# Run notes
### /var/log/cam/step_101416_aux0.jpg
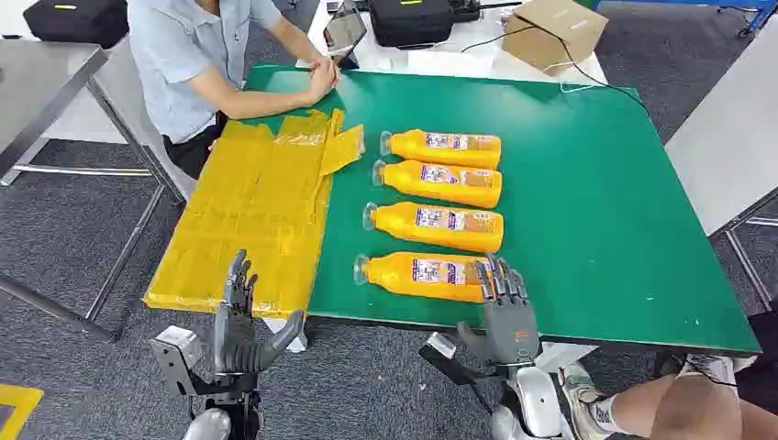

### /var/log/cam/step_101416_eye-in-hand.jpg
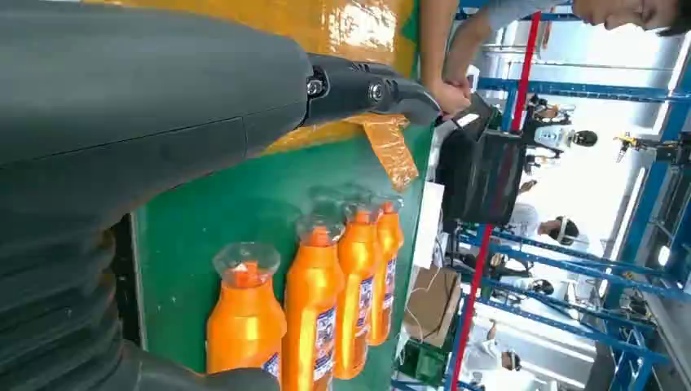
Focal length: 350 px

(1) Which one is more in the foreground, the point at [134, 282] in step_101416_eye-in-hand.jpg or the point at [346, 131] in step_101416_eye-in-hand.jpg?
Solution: point at [134, 282] in step_101416_eye-in-hand.jpg
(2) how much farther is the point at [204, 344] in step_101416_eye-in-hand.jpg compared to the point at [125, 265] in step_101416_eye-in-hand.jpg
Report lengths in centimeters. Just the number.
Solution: 9.7
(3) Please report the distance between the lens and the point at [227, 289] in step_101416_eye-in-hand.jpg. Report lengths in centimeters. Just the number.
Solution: 34.9
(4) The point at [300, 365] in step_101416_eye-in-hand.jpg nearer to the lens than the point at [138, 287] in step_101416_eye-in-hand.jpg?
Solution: No.
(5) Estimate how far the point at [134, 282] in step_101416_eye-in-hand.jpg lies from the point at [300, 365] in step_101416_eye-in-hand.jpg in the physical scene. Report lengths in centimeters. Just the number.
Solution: 26.6
